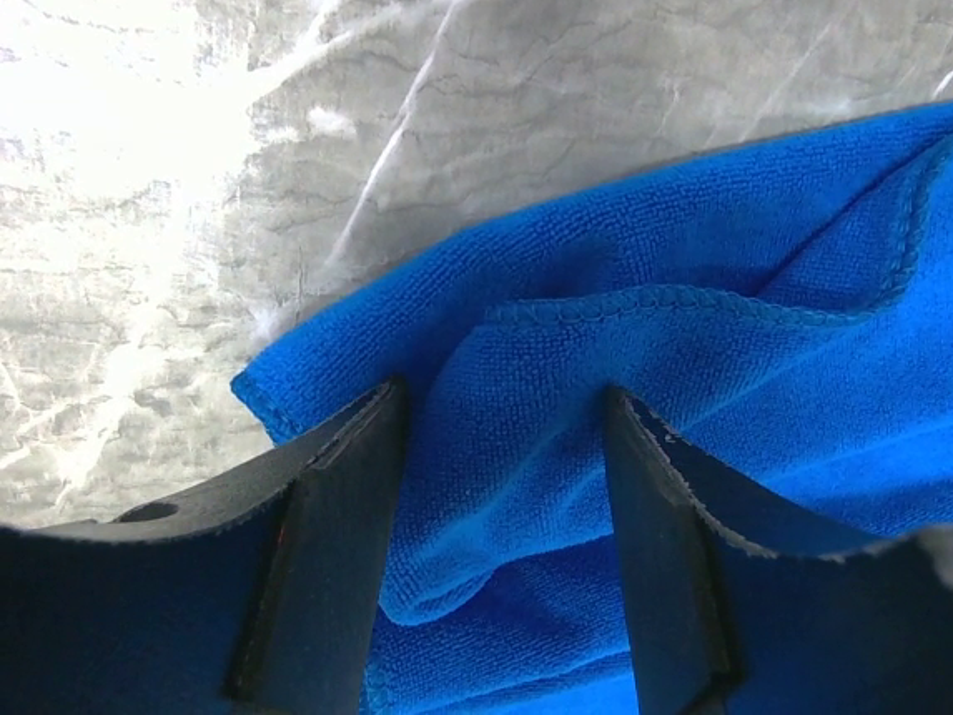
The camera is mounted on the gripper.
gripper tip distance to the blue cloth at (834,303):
0.076 meters.
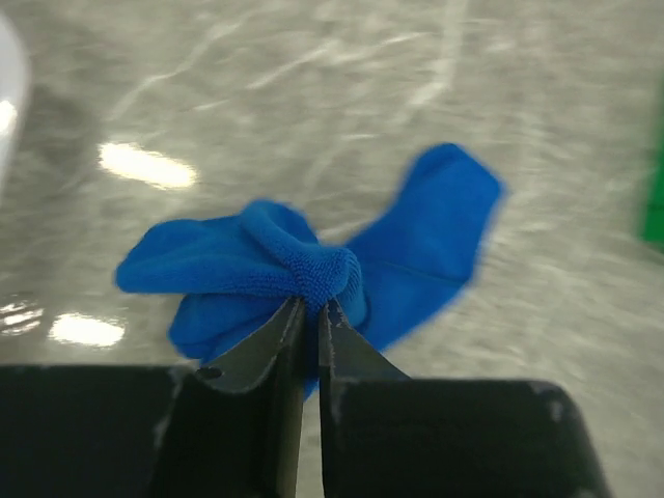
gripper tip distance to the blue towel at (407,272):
0.221 meters.
